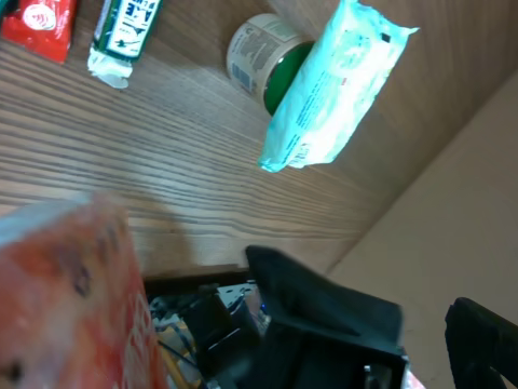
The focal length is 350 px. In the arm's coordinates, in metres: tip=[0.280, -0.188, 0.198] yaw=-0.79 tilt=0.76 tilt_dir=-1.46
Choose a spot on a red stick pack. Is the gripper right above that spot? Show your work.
Red stick pack: at (37, 26)
Where the gripper would land: (58, 34)
Error right in the picture: about -0.008 m
Error up in the picture: about 0.006 m
Picture right, in the arm's axes = (cos(yaw), sin(yaw)) = (cos(-0.79), sin(-0.79)) = (0.704, -0.710)
Picture up, in the arm's axes = (-sin(yaw), cos(yaw)) = (0.710, 0.704)
Move = error right * picture right + error up * picture up = -0.008 * (0.704, -0.710) + 0.006 * (0.710, 0.704) = (-0.001, 0.010) m
New position = tip + move = (0.280, -0.188) + (-0.001, 0.010) = (0.279, -0.178) m
Distance to move = sqrt((-0.001)^2 + 0.010^2) = 0.010 m
Lined up (within 0.02 m)? 0.010 < 0.02, so yes
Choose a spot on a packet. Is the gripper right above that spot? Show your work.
Packet: at (358, 48)
Where the gripper would land: (58, 34)
Error right in the picture: about 0.146 m
Error up in the picture: about -0.013 m
Picture right, in the arm's axes = (cos(yaw), sin(yaw)) = (cos(-0.79), sin(-0.79)) = (0.704, -0.710)
Picture up, in the arm's axes = (-sin(yaw), cos(yaw)) = (0.710, 0.704)
Move = error right * picture right + error up * picture up = 0.146 * (0.704, -0.710) + (-0.013) * (0.710, 0.704) = (0.094, -0.113) m
New position = tip + move = (0.280, -0.188) + (0.094, -0.113) = (0.374, -0.301) m
Distance to move = sqrt(0.094^2 + (-0.113)^2) = 0.147 m
Lined up (within 0.02 m)? 0.147 >= 0.02, so no
